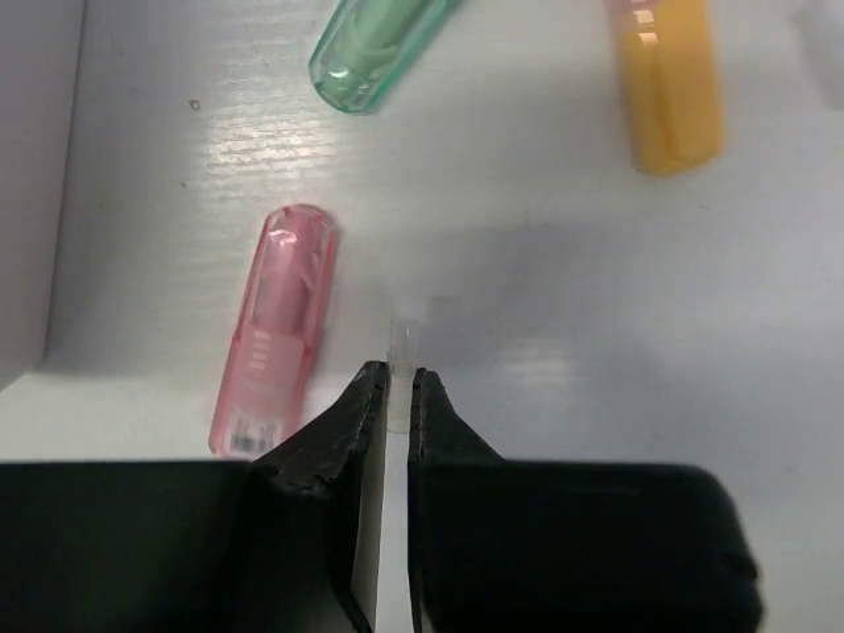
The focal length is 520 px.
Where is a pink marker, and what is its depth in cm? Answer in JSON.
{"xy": [271, 355], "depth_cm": 15.9}
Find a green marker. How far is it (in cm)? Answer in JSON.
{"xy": [371, 40], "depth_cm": 13.6}
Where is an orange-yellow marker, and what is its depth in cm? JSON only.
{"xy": [669, 73], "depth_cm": 13.8}
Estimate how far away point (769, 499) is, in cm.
20.3
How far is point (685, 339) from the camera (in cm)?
17.9
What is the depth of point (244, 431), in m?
0.164
